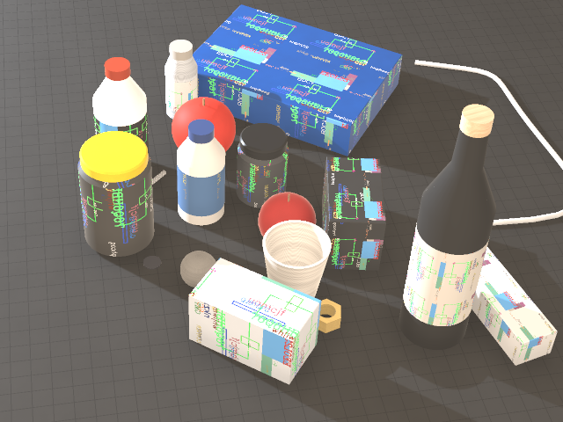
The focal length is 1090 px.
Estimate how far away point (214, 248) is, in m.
1.303
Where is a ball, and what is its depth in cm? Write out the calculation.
Location: (196, 266)
Endpoints: (183, 279), (206, 252)
Size in pixels = √((206 - 183)² + (279 - 252)²) = 35 px
Real size ≈ 4.0 cm
Depth = focal length · real size / size in pixels = 1090 · 4.0 / 35 = 124.6 cm
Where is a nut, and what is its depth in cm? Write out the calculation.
Location: (332, 311)
Endpoints: (328, 332), (332, 301)
Size in pixels = √((332 - 328)² + (332 - 301)²) = 31 px
Real size ≈ 3.5 cm
Depth = focal length · real size / size in pixels = 1090 · 3.5 / 31 = 123.1 cm
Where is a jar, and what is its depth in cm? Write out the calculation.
Location: (116, 193)
Endpoints: (111, 131), (121, 256)
Size in pixels = √((121 - 111)² + (256 - 131)²) = 125 px
Real size ≈ 14.8 cm
Depth = focal length · real size / size in pixels = 1090 · 14.8 / 125 = 129.1 cm
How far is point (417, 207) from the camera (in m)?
1.373
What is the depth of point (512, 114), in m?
1.524
